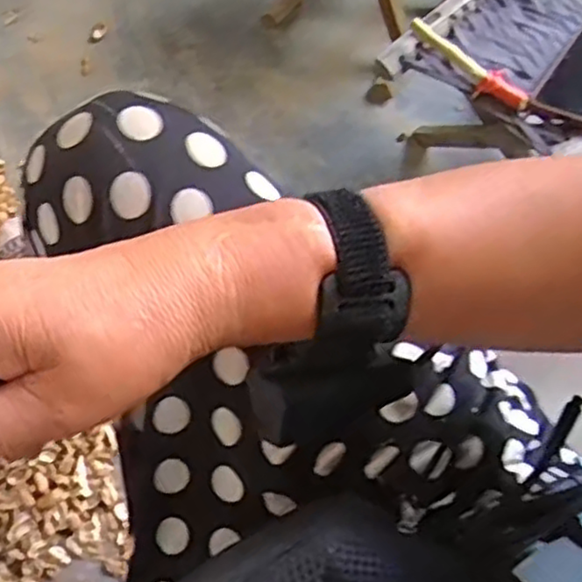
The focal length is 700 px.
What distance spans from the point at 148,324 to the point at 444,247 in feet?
0.372

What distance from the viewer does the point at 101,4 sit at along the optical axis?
1.066m

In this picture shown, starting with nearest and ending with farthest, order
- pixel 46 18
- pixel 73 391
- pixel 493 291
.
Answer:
pixel 73 391, pixel 493 291, pixel 46 18

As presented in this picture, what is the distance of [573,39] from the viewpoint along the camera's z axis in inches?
32.63

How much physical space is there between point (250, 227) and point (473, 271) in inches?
3.33

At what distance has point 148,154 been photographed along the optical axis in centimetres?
37.7

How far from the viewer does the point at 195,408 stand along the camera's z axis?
1.315 feet

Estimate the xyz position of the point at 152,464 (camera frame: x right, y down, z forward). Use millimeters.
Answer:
(-81, 100, 411)

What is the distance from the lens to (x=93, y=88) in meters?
1.017

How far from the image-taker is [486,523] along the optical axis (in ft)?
1.111

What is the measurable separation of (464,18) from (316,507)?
661 mm

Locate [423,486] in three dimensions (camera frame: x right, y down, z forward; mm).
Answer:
(66, 97, 374)

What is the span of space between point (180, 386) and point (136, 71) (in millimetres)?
774

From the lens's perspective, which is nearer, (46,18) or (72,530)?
(72,530)

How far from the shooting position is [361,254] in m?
0.266

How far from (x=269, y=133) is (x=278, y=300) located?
2.697 feet

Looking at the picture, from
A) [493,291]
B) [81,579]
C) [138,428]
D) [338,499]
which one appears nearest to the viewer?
[493,291]

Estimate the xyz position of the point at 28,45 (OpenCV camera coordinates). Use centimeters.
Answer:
(-40.1, -37.5, 100.2)

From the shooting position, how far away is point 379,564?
0.993 feet

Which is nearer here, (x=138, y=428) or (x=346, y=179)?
(x=138, y=428)

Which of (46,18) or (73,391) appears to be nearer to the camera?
(73,391)

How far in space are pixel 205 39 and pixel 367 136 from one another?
1.009ft

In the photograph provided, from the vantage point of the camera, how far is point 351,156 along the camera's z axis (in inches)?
40.73
